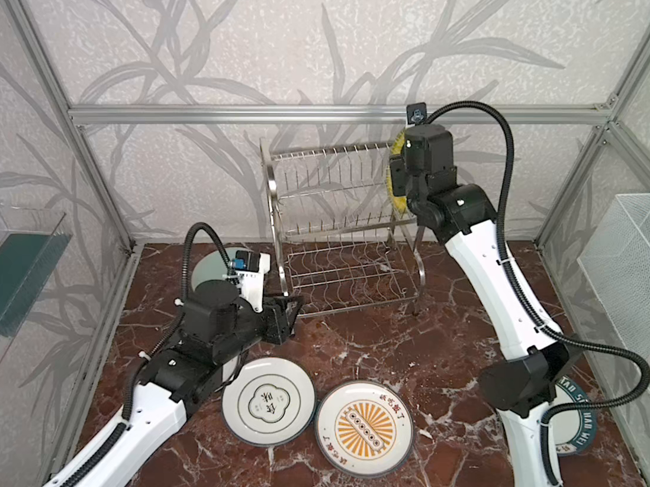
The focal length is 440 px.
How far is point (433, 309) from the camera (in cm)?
109.8
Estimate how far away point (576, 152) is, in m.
1.07
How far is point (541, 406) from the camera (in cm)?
60.4
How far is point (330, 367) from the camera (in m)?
0.99
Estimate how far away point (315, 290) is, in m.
1.06
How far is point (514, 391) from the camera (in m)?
0.56
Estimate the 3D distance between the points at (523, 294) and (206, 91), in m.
0.77
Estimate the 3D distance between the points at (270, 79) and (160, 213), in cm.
50.0
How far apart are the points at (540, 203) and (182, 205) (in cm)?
98.2
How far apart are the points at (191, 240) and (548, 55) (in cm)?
83.0
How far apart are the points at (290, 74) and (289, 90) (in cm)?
3.4
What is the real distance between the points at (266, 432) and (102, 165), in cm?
75.6
